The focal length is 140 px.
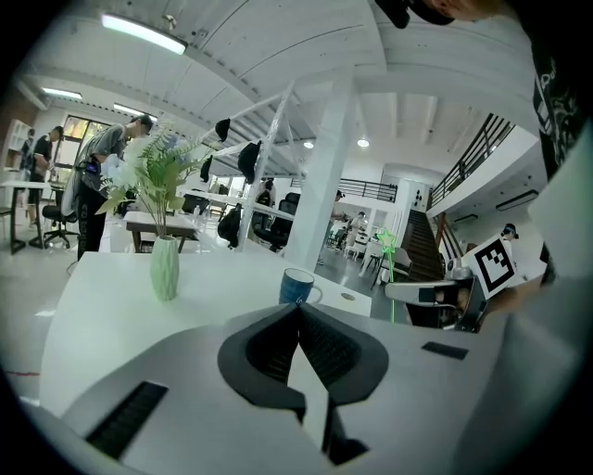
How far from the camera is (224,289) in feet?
1.201

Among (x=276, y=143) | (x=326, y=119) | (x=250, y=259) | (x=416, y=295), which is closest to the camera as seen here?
(x=416, y=295)

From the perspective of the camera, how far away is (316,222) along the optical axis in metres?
1.173

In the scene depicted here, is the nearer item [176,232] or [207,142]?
[176,232]

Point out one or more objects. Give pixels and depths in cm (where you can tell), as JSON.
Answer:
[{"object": "cup", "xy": [299, 287], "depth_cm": 32.9}, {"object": "star stick", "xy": [385, 244]}]

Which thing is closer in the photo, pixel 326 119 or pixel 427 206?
pixel 326 119

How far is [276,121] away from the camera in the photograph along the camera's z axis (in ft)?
2.707

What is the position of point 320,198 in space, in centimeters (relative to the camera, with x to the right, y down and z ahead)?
(18.9, -31.9, 116.7)

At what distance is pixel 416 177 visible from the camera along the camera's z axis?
527.1 centimetres

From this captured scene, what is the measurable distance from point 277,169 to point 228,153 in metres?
0.545

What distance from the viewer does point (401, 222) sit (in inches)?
104.47

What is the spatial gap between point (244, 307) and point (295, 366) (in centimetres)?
19.0

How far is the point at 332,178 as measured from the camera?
1.195 m

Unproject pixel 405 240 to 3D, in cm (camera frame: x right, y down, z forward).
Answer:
(233.0, 9.8, 261.6)

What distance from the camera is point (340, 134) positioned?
1.114m

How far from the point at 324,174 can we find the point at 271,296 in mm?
1086

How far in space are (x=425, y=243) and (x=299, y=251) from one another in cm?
508.7

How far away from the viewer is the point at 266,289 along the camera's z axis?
44.6 centimetres
